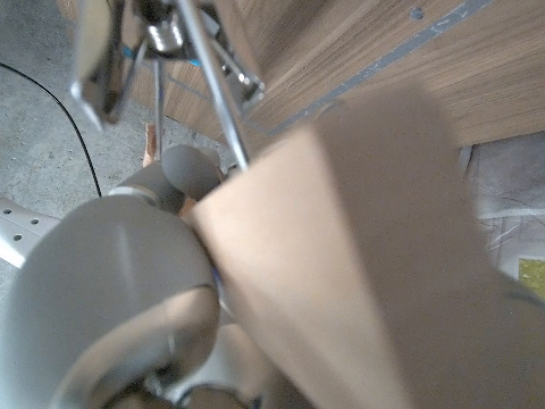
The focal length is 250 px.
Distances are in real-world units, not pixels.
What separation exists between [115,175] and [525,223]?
91.0cm

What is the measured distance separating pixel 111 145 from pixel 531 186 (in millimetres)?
936

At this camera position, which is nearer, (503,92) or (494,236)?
(503,92)

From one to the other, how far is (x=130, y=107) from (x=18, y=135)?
11.17 inches

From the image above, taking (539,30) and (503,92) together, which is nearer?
(539,30)

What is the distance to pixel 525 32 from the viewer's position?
302 millimetres

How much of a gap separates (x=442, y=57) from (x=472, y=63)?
37mm

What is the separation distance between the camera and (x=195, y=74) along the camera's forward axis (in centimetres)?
53.1

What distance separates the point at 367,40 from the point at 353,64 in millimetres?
44

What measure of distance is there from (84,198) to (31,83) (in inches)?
11.92

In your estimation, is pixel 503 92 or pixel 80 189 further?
pixel 80 189

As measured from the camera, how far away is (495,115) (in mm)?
425

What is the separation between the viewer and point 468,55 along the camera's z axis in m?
0.341

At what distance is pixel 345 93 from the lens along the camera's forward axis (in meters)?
0.465

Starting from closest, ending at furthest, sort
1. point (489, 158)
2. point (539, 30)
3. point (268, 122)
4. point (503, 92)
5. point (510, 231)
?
point (539, 30)
point (503, 92)
point (510, 231)
point (489, 158)
point (268, 122)

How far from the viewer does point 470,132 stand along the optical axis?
475 millimetres

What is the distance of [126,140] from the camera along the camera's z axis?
0.744 m

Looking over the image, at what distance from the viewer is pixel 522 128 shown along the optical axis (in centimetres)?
43.6

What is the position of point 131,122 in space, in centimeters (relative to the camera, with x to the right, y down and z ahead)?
(-43.9, -23.4, 75.3)

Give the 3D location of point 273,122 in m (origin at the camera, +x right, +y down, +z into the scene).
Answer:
(-0.001, -0.185, 0.626)

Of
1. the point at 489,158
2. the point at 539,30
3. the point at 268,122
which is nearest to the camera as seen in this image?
the point at 539,30

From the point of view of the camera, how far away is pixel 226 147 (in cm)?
87.6

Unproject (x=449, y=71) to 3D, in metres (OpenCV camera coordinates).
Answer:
(0.238, -0.166, 0.370)
